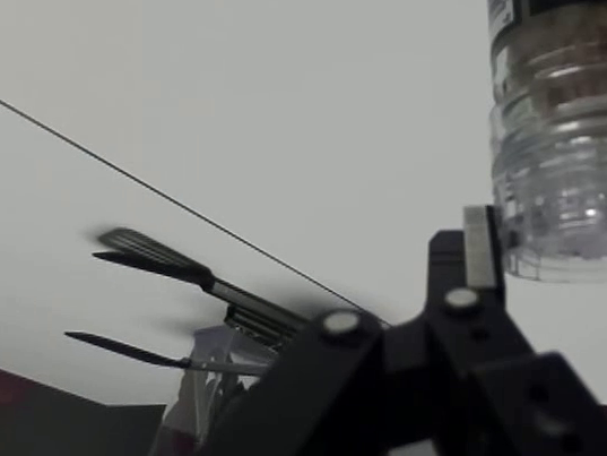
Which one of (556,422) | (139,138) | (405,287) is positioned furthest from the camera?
(405,287)

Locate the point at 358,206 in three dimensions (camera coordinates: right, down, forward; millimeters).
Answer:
(34, -13, 457)

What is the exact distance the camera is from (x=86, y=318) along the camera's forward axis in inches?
32.52

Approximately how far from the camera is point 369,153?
1.307 ft

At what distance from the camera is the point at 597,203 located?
0.427 feet

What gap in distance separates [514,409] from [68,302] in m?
0.737

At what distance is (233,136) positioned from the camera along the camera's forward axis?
41.6 cm

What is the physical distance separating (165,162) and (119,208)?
0.096m

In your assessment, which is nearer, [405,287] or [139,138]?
[139,138]

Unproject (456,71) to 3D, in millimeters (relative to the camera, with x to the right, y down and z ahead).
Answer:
(64, -66, 318)

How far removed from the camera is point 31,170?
0.520 m

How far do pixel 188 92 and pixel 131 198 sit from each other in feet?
0.508

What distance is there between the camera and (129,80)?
1.284ft

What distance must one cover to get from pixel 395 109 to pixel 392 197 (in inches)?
3.59

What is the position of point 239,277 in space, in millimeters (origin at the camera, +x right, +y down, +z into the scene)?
(-46, 37, 616)

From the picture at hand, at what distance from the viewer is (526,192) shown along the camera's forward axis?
0.139 metres

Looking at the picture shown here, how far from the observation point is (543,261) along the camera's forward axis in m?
0.141

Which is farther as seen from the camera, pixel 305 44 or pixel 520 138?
pixel 305 44

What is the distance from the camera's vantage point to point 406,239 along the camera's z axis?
48.2cm

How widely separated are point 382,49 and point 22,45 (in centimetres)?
17.6

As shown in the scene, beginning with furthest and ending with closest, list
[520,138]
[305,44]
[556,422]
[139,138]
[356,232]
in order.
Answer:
[356,232] → [139,138] → [305,44] → [520,138] → [556,422]

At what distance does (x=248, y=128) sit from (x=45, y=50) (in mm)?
98

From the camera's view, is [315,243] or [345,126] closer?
[345,126]
